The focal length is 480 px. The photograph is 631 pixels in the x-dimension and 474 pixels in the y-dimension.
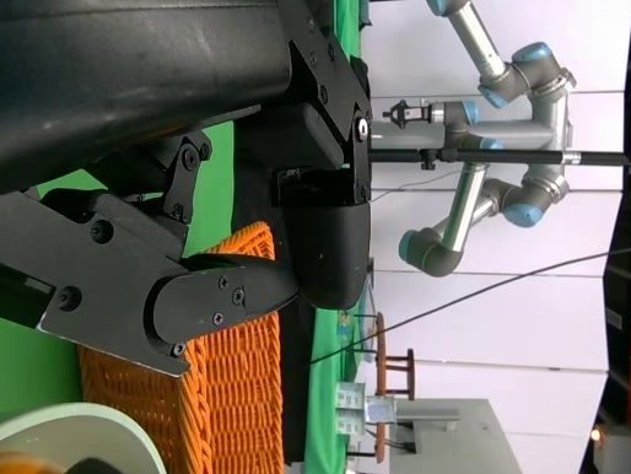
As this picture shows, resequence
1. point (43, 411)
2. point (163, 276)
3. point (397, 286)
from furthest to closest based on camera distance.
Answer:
point (397, 286) > point (43, 411) > point (163, 276)

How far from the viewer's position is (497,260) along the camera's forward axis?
2.11 meters

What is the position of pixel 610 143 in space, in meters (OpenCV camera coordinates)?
(1.168, -0.372, 1.903)

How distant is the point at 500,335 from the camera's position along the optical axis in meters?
2.11

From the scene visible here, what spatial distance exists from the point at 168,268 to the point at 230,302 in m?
0.02

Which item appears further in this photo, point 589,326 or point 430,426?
point 589,326

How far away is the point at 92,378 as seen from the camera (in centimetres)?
28.1

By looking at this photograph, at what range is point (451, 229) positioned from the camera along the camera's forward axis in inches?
59.13

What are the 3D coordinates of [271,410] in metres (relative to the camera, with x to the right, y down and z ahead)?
(-0.040, 0.157, 0.440)

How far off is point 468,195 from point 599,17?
3.206 ft

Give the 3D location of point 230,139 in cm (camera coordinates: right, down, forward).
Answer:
(-10.0, -11.4, 55.8)

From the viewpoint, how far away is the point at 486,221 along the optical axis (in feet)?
6.76

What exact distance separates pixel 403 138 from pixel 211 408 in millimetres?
1437

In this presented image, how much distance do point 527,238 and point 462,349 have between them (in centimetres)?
55.4

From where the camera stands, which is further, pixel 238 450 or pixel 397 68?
pixel 397 68

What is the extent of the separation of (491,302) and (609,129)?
83.7cm

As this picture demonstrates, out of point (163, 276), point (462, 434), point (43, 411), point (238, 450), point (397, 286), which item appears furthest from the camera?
point (397, 286)

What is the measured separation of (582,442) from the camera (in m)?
2.19

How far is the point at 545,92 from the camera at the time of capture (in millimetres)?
1600

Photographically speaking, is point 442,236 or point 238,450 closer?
point 238,450

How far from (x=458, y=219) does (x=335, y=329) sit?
27.88 inches

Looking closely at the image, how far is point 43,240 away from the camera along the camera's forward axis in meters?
0.07

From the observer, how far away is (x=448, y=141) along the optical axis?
1474 millimetres
